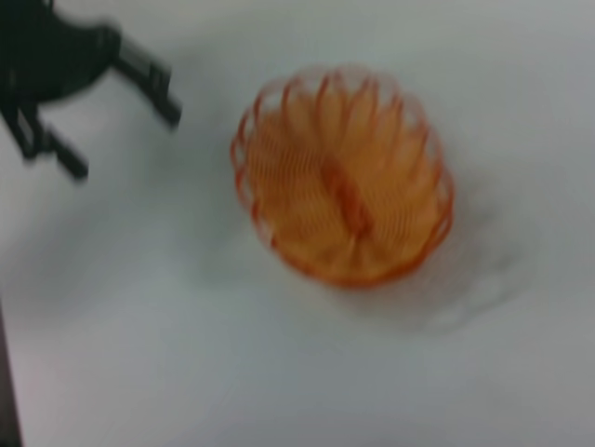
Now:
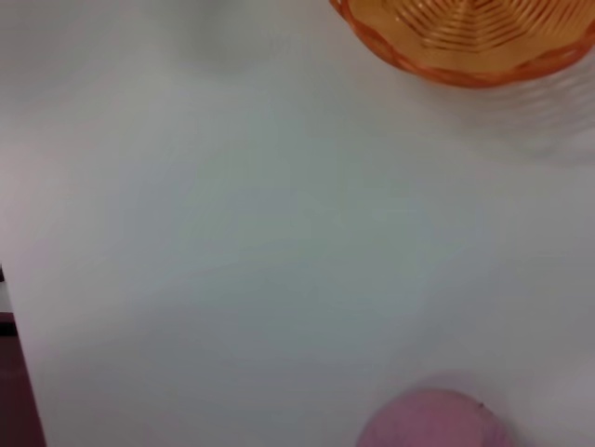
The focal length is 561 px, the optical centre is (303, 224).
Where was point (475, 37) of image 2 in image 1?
[361, 259]
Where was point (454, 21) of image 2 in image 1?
[348, 250]
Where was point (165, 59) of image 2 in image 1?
[161, 284]
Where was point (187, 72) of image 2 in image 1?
[176, 291]
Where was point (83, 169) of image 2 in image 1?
[96, 365]
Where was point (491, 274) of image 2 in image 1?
[390, 417]
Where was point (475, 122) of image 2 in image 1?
[370, 312]
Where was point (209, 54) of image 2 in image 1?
[192, 279]
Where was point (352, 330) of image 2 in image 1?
out of view
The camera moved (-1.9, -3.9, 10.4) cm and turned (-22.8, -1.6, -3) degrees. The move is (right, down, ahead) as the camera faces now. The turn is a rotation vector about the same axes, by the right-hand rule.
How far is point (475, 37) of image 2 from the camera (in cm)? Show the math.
In image 1: (361, 259)
Lens distortion: small
Corrected for the turn = (361, 259) rotated by (22.8, 1.6, 3) degrees = (385, 32)
Disparity in x = 385 - 475 = -90 px
Pixels from centre = 385 - 303 = 82 px
Depth = (focal length · move right - pixels from centre · move ahead) / disparity = (561 · (-1.9) - 82 · 10.4) / (-90) = (-1065.9 - 852.8) / (-90) = -1918.7 / (-90) = 21.3 cm
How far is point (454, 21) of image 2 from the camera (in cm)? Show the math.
In image 1: (348, 250)
Lens distortion: small
Corrected for the turn = (348, 250) rotated by (22.8, 1.6, 3) degrees = (372, 21)
Disparity in x = 372 - 454 = -82 px
Pixels from centre = 372 - 303 = 69 px
Depth = (focal length · move right - pixels from centre · move ahead) / disparity = (561 · (-1.9) - 69 · 10.4) / (-82) = (-1065.9 - 717.6) / (-82) = -1783.5 / (-82) = 21.8 cm
